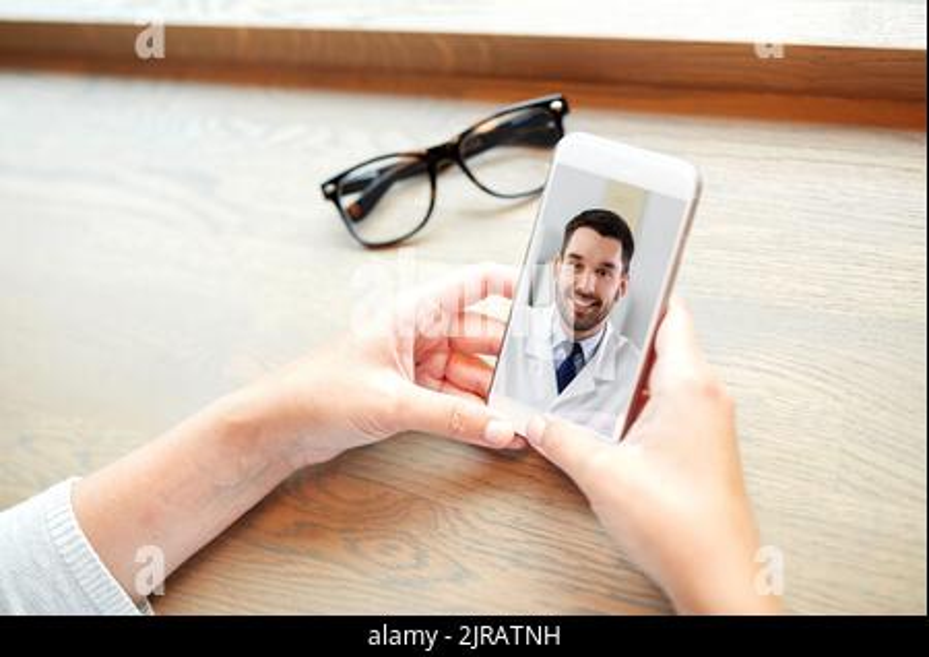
### Measure the width of the smartphone from the image. [millimeters] Roughly is fine. Reply in plain English.
Approximately 67 millimeters.

### Give the true size of the black eyeglasses along its longest axis. [millimeters] Roughly is fine. Reply in plain English.
It's about 130 millimeters long.

### The smartphone: how long? [millimeters] Roughly is fine. Reply in plain English.
128 millimeters end to end.

